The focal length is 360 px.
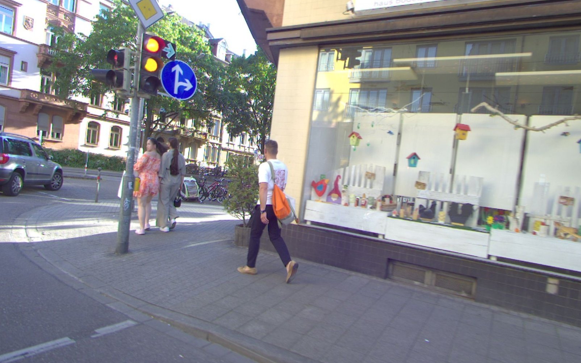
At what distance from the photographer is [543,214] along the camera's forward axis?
4265 millimetres

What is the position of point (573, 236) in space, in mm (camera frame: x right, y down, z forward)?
(3267, 606, 3898)

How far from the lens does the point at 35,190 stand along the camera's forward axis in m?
12.5

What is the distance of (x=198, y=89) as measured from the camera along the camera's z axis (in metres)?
5.98

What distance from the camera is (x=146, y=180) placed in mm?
6602

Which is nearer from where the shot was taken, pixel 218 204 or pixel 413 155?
pixel 413 155

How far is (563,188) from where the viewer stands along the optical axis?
13.7 feet

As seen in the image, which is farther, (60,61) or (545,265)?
(60,61)

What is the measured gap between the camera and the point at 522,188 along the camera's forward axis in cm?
469

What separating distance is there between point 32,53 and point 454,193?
39.0 meters

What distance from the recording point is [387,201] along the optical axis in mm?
5089

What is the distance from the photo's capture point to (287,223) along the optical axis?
4.54 m

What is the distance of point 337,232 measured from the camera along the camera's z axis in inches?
207

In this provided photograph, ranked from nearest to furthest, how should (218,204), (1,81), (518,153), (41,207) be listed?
1. (518,153)
2. (41,207)
3. (218,204)
4. (1,81)

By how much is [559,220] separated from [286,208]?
3361 millimetres

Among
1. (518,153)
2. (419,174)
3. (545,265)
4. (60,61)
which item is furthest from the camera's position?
(60,61)

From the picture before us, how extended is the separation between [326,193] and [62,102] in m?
36.6

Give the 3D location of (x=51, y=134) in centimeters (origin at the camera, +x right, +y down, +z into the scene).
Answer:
(-2212, -418, 3495)

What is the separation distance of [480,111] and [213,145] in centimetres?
4977

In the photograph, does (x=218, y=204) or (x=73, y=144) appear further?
(x=73, y=144)

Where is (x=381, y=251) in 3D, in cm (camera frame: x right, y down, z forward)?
(127, 93, 485)

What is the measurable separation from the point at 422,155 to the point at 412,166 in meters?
0.47

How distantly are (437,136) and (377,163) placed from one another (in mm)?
997
